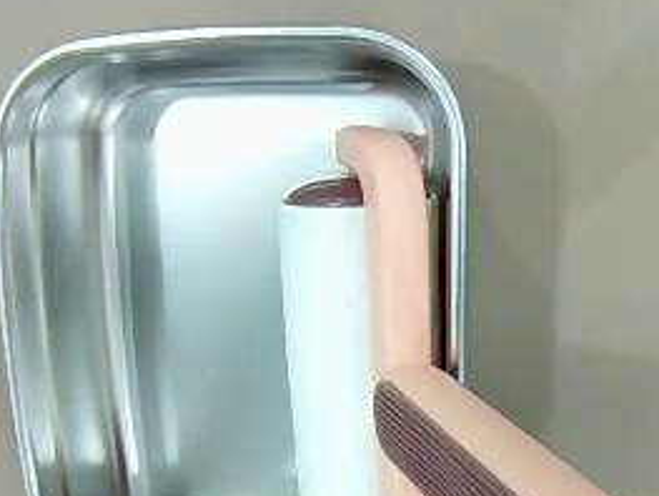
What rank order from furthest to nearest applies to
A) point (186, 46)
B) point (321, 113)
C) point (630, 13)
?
point (321, 113)
point (630, 13)
point (186, 46)

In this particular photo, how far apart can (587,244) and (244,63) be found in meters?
0.12

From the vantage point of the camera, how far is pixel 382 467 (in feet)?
0.77

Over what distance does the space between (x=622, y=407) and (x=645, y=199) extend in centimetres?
6.7

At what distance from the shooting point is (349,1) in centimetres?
27.0

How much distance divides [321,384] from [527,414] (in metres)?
0.08

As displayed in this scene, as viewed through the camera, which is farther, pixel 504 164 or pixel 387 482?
pixel 504 164

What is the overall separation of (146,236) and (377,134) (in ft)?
0.33

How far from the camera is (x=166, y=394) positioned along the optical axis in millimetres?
302

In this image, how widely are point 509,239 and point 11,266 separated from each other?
14.6cm

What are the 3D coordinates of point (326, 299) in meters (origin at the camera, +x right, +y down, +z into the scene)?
(-0.001, 0.013, 0.236)

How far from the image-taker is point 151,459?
305mm

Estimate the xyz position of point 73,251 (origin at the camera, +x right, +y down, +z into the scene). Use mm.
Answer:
(-80, 0, 278)

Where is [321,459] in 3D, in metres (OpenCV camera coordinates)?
(-0.003, 0.058, 0.245)

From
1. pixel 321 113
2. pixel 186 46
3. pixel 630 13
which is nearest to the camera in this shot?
pixel 186 46

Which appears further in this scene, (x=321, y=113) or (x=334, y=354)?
(x=321, y=113)

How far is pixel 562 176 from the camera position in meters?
0.27

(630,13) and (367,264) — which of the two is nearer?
(367,264)

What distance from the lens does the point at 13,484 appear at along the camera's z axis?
322mm

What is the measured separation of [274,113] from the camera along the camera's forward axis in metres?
0.28

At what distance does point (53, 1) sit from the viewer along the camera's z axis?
287 mm

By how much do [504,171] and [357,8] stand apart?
0.07m

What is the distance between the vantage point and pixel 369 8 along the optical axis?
0.884 feet
